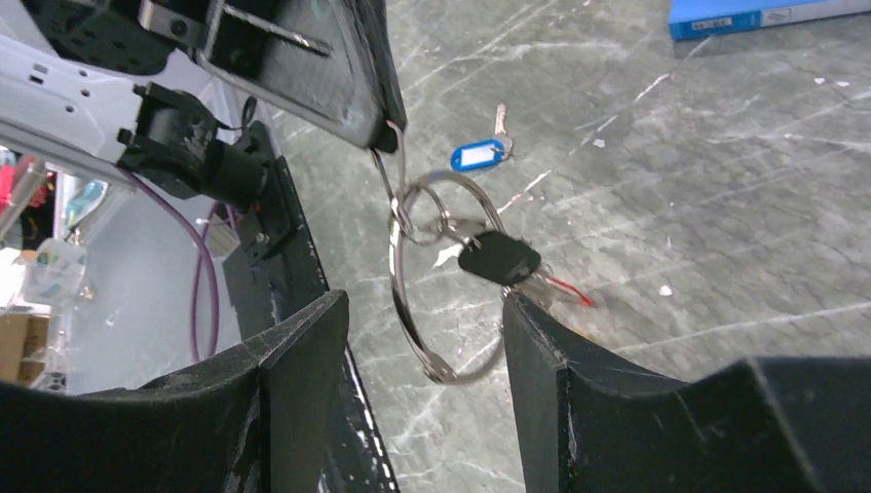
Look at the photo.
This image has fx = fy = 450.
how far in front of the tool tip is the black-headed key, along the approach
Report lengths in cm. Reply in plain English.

Counting only the direction the gripper points, the black-headed key is ahead of the jaw tips by 2 centimeters.

